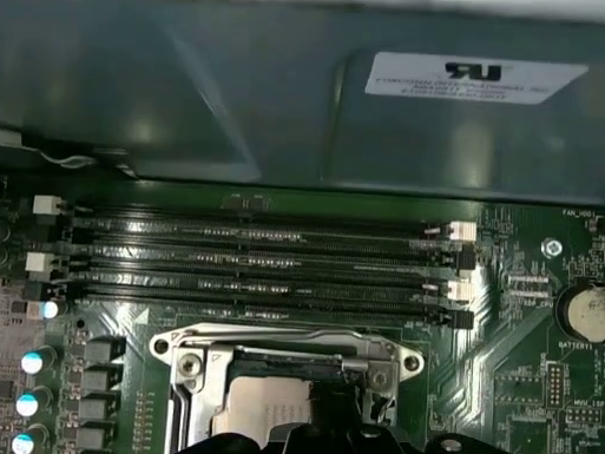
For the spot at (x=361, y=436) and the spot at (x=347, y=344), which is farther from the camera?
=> The spot at (x=347, y=344).
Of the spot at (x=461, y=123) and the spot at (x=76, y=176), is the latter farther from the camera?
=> Yes.
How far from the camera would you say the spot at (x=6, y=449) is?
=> Roughly 176mm.
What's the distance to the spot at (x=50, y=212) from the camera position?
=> Looks like 165mm.
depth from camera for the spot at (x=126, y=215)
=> It's roughly 180mm from the lens.
